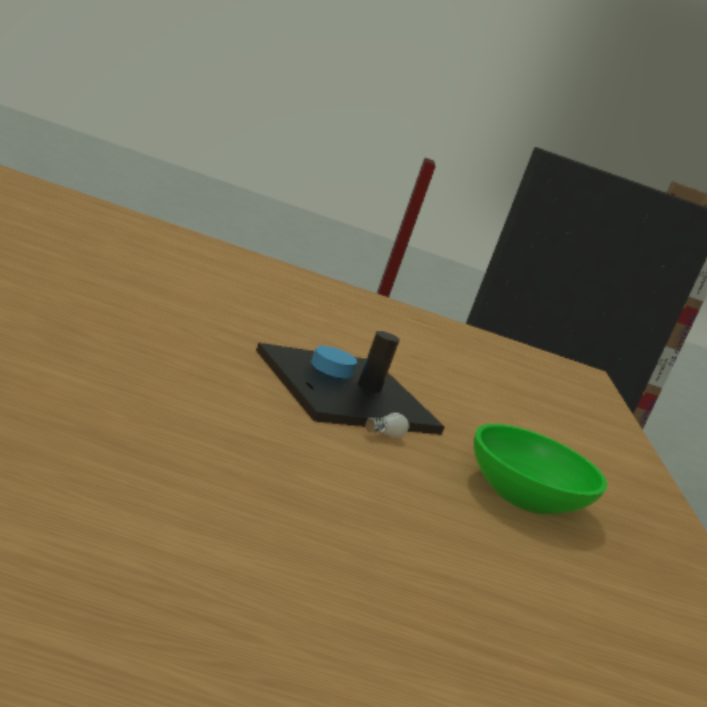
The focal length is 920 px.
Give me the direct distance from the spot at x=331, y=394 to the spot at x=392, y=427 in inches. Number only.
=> 3
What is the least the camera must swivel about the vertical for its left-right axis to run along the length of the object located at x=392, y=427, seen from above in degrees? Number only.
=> 34
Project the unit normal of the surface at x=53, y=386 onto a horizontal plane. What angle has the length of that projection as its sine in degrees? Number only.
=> 0
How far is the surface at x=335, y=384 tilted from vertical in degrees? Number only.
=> 89
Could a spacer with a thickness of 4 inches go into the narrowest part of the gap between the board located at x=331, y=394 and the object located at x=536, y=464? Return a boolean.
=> false
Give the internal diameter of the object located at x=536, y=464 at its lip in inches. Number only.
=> 4
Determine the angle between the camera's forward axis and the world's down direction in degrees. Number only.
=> 73
